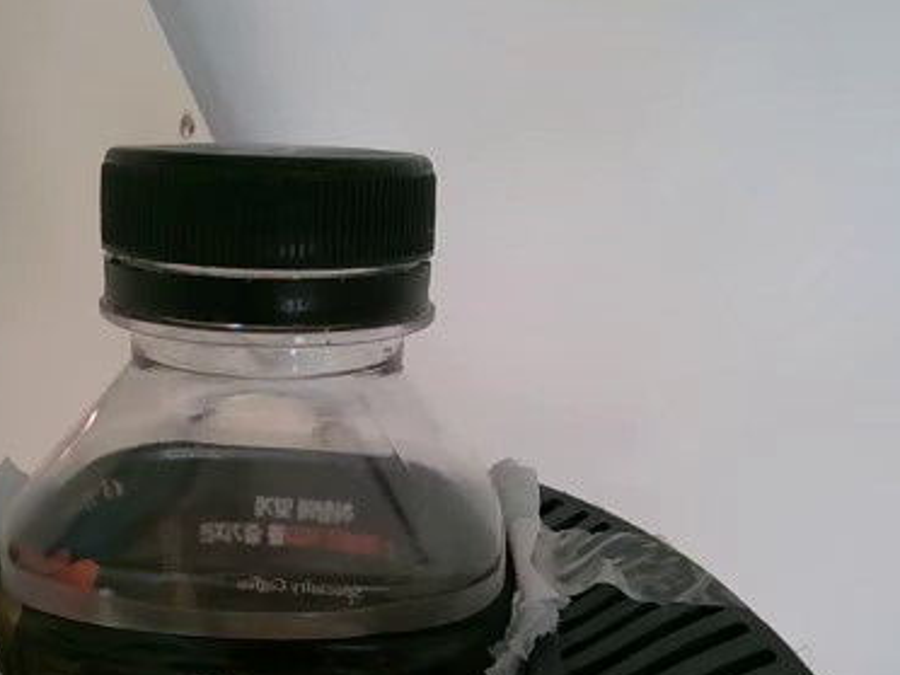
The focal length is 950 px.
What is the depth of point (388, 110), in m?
0.62
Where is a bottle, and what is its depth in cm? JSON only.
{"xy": [250, 581], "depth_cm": 9.1}
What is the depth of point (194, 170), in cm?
9.3
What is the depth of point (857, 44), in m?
0.46
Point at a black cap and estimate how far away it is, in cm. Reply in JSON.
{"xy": [281, 211], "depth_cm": 9.3}
